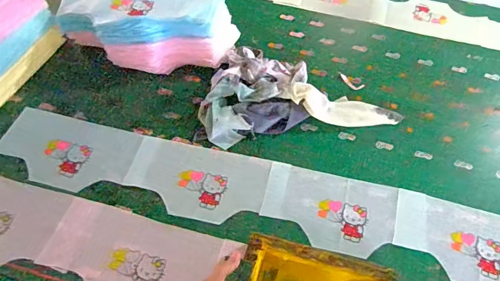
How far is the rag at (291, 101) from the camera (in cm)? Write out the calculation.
Edge pixels: (209, 142), (400, 114)
Actual span: about 39.6 cm
Span in pixels = sqrt((400 - 209)^2 + (142 - 114)^2) = 193 px
Focal length: about 390 px
Depth = focal length * actual span / span in pixels = 390 * 39.6 / 193 = 80.0 cm
